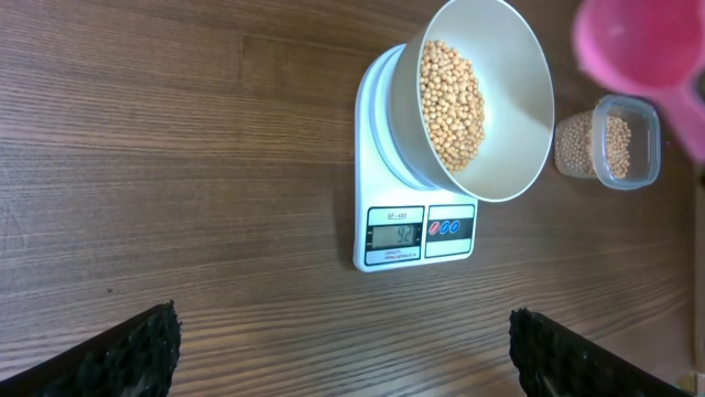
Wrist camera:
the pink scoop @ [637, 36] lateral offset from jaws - right by 17cm
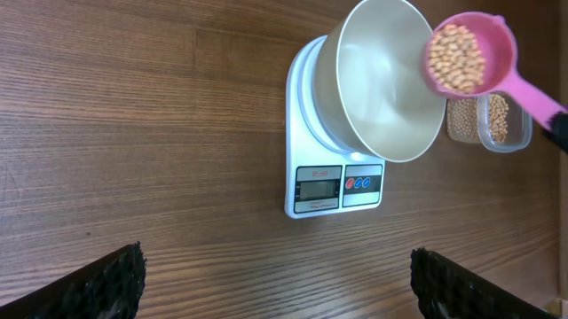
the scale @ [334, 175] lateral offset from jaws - right by 6cm
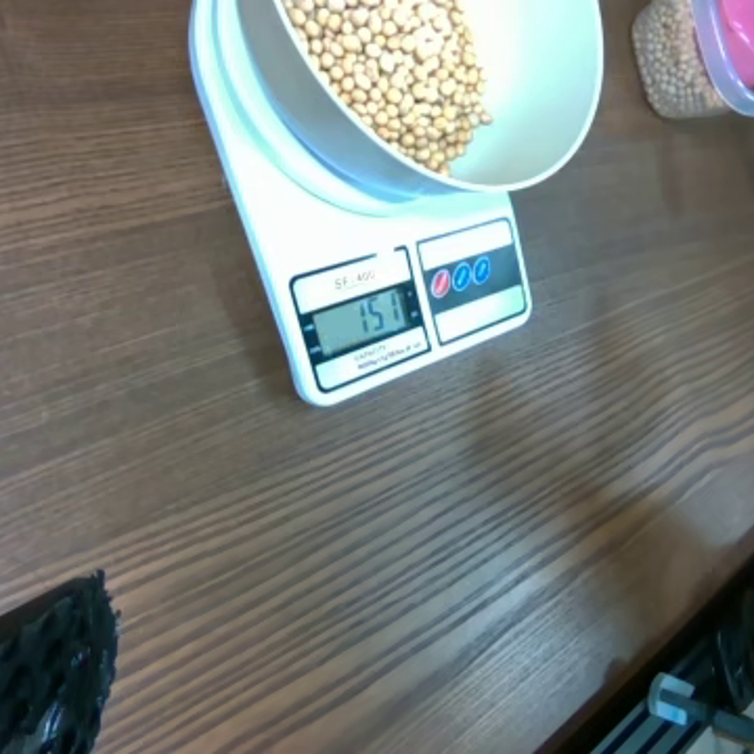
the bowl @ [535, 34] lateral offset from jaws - right by 4cm
